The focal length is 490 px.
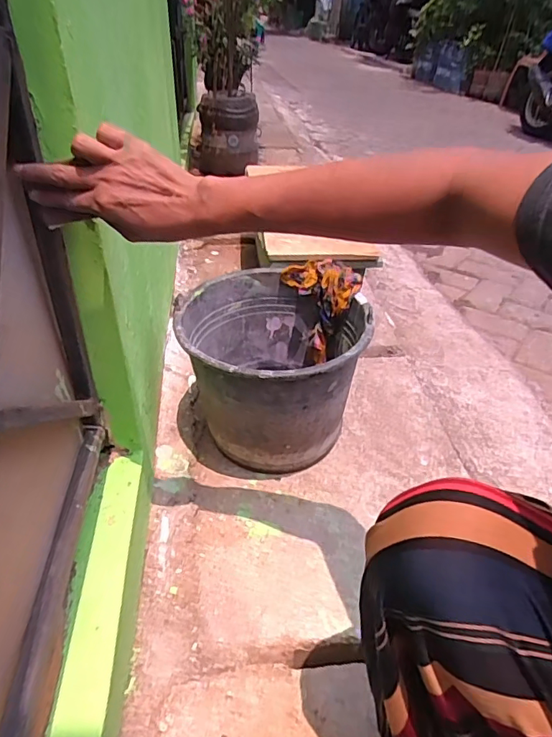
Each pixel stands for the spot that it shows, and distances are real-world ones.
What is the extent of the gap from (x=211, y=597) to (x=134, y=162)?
0.55m

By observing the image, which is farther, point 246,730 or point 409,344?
point 409,344

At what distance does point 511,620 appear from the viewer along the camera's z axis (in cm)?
29.1

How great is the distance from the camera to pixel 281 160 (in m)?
2.50

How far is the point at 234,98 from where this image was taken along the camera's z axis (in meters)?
1.93

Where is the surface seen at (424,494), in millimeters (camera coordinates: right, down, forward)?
(99, 85, 330)

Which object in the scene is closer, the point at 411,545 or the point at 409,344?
the point at 411,545

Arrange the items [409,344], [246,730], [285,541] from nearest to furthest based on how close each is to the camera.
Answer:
[246,730]
[285,541]
[409,344]

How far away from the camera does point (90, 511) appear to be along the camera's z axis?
0.63 m

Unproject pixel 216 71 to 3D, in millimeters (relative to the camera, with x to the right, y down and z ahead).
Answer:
(-283, -1405, 2267)

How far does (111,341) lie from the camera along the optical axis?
1.969 feet

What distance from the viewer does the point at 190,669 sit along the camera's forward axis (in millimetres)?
586

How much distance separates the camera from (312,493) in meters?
0.80

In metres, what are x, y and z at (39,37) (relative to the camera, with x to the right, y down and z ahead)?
(-0.199, -0.278, 0.401)

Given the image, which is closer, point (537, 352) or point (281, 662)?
point (281, 662)

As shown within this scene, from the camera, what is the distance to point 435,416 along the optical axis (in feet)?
3.10

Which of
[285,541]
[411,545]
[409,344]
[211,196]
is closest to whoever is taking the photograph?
[411,545]

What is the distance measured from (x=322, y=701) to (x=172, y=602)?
218 millimetres

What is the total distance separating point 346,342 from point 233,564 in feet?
1.32

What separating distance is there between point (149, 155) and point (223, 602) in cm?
55.6

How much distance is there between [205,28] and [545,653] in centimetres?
259.1

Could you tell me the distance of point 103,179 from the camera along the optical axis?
411 mm

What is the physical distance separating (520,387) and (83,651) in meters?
1.01
